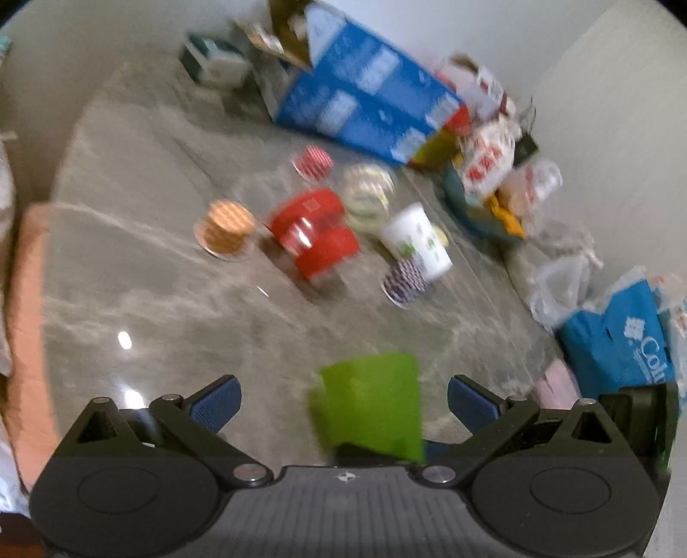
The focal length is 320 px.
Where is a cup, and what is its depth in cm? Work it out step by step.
Location: (408, 237)
Opposite edges: (397, 214), (433, 281)
Span in the image = sqrt((433 - 397)^2 + (281 - 214)^2) = 76 px
Real span ≈ 8.7 cm
Depth = focal length * real span / span in the image = 320 * 8.7 / 76 = 36.6 cm
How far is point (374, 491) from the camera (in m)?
0.055
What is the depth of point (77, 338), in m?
0.153
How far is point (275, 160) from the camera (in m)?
0.381
